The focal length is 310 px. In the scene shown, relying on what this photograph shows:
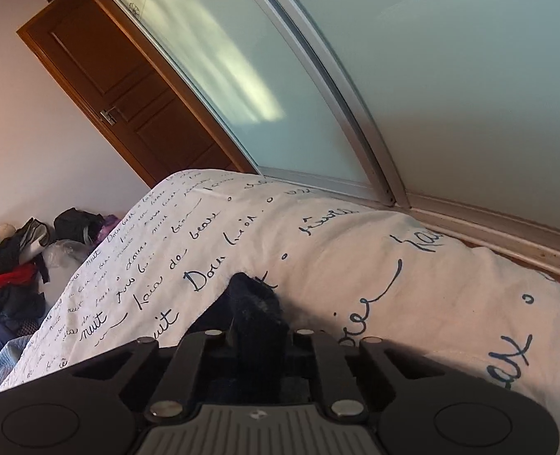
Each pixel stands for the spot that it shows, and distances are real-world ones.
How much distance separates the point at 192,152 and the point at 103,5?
149.6cm

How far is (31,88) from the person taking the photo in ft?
5.181

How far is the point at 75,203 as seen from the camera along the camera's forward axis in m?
1.959

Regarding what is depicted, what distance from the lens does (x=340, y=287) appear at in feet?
0.480

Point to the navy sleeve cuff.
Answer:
(255, 304)

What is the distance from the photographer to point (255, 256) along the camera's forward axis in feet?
0.678

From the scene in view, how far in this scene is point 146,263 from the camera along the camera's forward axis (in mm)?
321

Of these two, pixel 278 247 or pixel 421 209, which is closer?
pixel 278 247

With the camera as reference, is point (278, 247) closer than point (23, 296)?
Yes

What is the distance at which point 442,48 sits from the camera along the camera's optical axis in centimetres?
36.6

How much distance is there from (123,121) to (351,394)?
2.434 metres

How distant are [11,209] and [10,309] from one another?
0.904 m

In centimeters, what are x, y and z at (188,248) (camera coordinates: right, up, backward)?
(-8.3, -1.9, -27.4)

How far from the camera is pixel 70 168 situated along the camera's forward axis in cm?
189.3

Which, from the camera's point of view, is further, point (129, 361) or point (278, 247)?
point (278, 247)

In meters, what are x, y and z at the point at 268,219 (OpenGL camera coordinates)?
(-0.008, 0.006, -0.223)

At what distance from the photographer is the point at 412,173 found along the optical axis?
0.656 m

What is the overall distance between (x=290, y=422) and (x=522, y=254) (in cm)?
62.0
